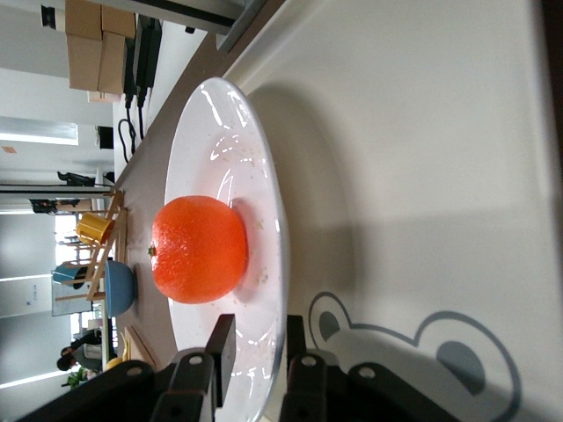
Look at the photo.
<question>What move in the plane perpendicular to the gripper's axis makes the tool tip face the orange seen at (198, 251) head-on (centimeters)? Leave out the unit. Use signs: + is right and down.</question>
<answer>-4.1, -3.0</answer>
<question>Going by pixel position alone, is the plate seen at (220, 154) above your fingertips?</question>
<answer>yes</answer>
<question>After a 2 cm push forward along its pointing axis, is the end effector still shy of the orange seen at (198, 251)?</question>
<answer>yes</answer>
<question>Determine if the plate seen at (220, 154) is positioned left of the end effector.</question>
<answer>yes</answer>
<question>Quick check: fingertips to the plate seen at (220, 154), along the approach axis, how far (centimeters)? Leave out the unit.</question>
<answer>10.2</answer>
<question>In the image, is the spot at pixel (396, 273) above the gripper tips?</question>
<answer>yes</answer>
